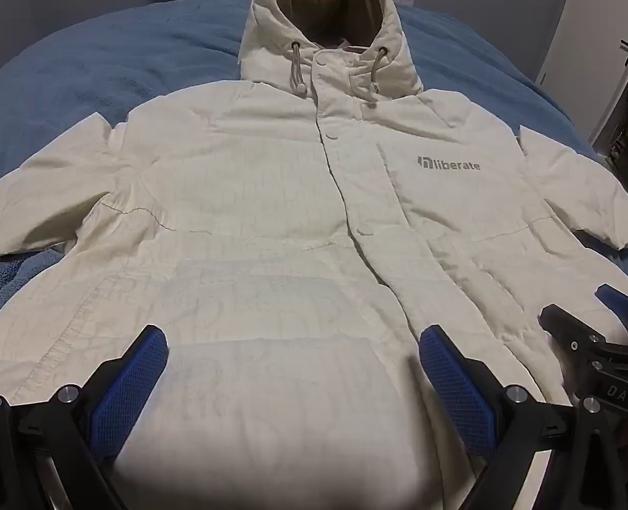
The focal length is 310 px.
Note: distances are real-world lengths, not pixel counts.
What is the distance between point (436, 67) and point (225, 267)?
1.873 feet

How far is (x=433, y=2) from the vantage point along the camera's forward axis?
132.2 centimetres

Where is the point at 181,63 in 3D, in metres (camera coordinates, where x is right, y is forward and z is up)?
(-0.219, 0.419, 0.323)

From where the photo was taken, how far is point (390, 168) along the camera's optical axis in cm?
31.9

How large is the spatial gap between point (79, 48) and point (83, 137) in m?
0.513

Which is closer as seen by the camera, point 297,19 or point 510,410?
point 510,410

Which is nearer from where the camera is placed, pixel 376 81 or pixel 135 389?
pixel 135 389

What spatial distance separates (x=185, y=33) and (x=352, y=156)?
495 millimetres

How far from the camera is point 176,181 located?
25.8 cm

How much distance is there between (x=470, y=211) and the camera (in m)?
0.299

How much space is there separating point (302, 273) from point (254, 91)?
0.268m

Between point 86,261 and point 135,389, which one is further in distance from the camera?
point 86,261

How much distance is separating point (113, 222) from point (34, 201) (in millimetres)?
105

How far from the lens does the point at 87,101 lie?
0.340 metres

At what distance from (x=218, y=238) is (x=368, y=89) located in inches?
11.40

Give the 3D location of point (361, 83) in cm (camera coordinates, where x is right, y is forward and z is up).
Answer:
(6.6, 36.4, 22.5)

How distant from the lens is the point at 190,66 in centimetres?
41.5

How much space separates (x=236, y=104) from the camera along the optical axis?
33.5 cm

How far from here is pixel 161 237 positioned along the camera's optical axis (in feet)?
0.710

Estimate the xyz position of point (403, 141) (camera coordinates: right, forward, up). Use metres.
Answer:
(0.110, 0.351, 0.136)

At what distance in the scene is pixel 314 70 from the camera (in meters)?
0.354

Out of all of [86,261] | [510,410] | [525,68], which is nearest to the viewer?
[510,410]

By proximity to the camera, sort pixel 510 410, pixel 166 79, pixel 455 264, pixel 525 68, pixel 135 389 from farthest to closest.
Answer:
pixel 525 68
pixel 166 79
pixel 455 264
pixel 135 389
pixel 510 410
